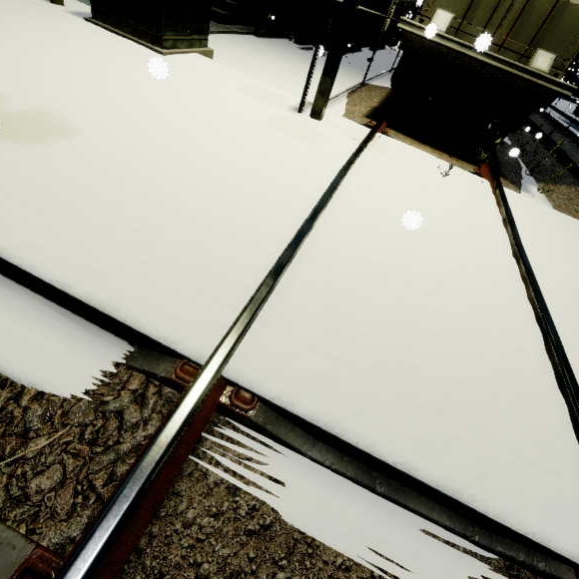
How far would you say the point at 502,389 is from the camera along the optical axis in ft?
6.53

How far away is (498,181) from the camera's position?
16.2 feet

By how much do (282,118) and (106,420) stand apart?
174 inches

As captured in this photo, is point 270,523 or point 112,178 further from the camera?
point 112,178

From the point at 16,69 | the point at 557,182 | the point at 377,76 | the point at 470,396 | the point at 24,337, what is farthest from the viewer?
the point at 377,76

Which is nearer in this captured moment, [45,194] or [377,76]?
[45,194]

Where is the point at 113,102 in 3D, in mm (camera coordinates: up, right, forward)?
(1945, -1832, 3375)

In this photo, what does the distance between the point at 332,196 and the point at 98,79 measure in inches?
121

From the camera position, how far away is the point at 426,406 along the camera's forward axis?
175cm

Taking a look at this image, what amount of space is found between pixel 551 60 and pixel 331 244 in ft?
17.6

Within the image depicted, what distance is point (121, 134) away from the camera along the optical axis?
295cm

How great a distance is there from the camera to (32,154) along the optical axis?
2374 mm

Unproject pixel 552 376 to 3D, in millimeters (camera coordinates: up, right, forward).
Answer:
(-618, 1857, 2230)

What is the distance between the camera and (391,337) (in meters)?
2.06

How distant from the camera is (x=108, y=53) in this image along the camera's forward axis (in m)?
4.48

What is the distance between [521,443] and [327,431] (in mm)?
1136

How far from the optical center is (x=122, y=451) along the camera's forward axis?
4.47 feet

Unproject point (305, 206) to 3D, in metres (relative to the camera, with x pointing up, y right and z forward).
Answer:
(0.77, 0.15, 2.97)

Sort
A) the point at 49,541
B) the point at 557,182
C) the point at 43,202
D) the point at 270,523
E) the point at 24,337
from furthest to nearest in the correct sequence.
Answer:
the point at 557,182, the point at 43,202, the point at 24,337, the point at 270,523, the point at 49,541

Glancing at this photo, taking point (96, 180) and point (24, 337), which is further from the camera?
point (96, 180)

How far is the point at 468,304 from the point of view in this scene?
2.55 metres

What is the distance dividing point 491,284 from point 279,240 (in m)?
1.99

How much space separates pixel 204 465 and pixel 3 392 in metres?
0.97
